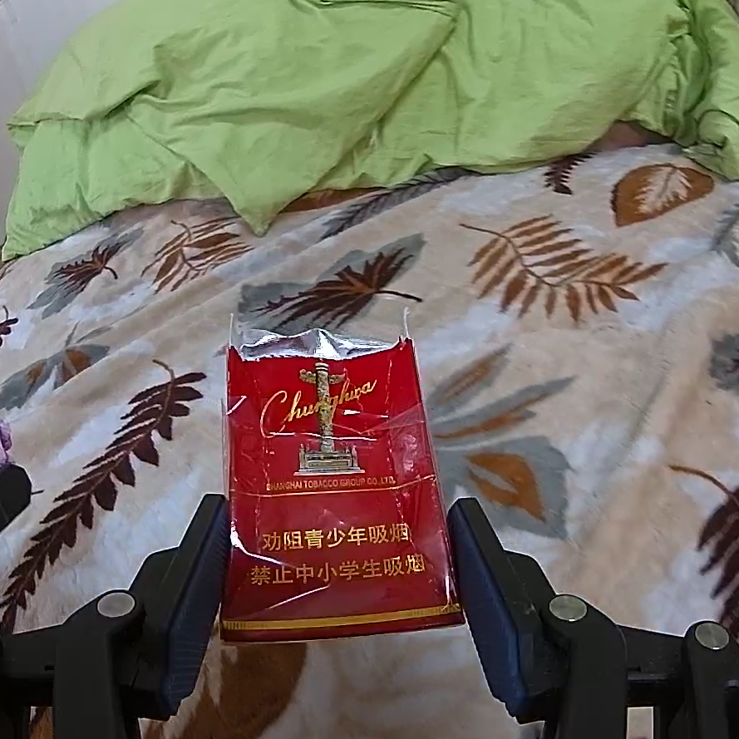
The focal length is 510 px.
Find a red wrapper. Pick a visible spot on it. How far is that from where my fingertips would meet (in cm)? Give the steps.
Where the fingertips would meet: pixel (341, 512), depth ≈ 12.9 cm
Red wrapper: pixel (339, 539), depth ≈ 11.2 cm
Ahead = object depth - fingertip depth = 11.2 - 12.9 = -1.7 cm
Right of the fingertips ≈ -0.1 cm
Down from the fingertips ≈ 0.2 cm
Straight-line distance = √(ahead² + right² + down²) = √((-1.7)² + (-0.1)² + 0.2²) = 1.7 cm
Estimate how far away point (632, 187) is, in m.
0.425
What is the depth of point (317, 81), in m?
0.477
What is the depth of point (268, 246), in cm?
47.5
